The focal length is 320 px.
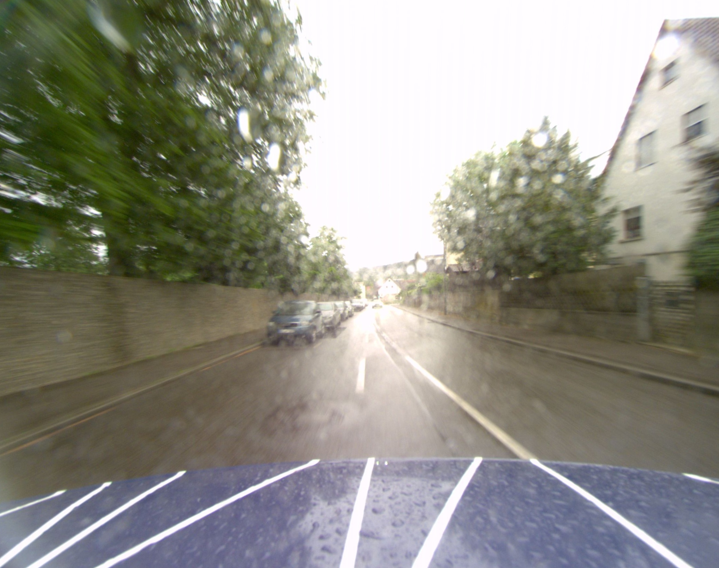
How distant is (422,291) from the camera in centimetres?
4089

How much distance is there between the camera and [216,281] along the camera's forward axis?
1467 cm

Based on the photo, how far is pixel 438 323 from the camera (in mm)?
19234

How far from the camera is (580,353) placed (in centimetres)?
794

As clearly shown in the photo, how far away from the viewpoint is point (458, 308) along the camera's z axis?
2211 cm

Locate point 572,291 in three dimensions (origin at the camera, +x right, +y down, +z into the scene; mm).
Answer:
(7165, 271, 10306)

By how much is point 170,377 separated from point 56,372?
6.25 feet

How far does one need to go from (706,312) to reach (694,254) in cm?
124

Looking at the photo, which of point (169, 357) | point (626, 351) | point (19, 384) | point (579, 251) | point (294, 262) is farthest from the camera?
point (294, 262)

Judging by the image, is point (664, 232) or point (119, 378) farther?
point (664, 232)

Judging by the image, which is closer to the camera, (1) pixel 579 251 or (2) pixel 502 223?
(1) pixel 579 251

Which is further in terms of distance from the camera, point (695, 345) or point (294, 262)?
point (294, 262)

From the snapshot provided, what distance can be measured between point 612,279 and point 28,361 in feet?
44.4

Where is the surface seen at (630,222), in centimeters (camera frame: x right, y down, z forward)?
(1188, -268, 1347)

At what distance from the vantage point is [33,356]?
235 inches

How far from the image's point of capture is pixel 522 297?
43.8 ft

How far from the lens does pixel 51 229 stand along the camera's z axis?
21.5ft

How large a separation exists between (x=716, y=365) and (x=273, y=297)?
18412mm

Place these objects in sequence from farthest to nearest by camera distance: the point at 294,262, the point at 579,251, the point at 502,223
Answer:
the point at 294,262 → the point at 502,223 → the point at 579,251

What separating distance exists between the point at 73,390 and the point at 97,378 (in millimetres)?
978

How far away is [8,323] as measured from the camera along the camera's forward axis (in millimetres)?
5643

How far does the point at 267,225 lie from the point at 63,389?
1076 cm

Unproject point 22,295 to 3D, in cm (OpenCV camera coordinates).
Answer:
(-603, 23, 594)
